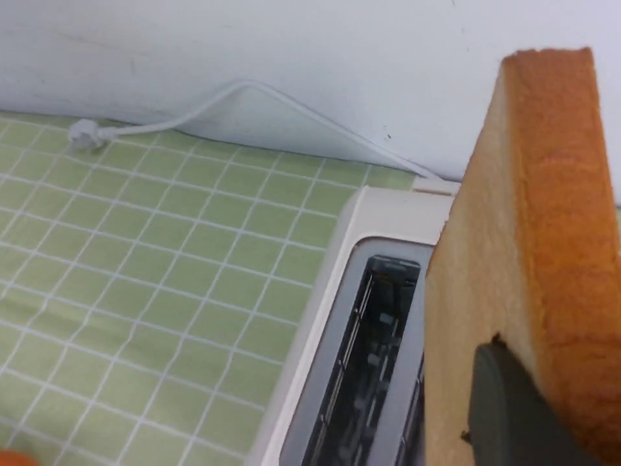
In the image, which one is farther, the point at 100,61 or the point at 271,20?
the point at 100,61

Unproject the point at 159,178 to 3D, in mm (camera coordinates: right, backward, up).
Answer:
(-163, -635, 59)

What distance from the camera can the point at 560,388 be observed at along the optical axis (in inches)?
3.61

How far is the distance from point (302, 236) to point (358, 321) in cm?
24.3

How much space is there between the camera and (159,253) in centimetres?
57.7

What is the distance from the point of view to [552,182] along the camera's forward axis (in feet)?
0.371

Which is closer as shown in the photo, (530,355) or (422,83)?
(530,355)

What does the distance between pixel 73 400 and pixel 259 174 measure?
28.1 centimetres

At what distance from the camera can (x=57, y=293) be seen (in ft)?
1.850

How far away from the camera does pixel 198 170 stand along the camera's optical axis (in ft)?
2.086

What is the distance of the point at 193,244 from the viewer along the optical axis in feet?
1.897

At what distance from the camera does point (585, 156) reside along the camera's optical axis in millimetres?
114

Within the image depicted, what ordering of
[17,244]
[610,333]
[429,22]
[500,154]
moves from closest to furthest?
1. [610,333]
2. [500,154]
3. [429,22]
4. [17,244]

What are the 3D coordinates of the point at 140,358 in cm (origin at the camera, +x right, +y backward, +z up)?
(-15.0, -51.4, -11.1)

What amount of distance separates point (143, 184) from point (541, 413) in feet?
1.942

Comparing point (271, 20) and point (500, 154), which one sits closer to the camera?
point (500, 154)

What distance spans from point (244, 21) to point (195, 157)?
0.596 feet

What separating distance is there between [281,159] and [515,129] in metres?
0.519

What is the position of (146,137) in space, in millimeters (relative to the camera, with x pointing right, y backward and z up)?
(-188, -675, 109)

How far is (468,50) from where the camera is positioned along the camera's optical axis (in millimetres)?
461

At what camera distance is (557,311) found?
0.099 m

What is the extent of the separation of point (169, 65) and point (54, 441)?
0.364m

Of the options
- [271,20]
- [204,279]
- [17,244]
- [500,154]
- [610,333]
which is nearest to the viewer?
[610,333]
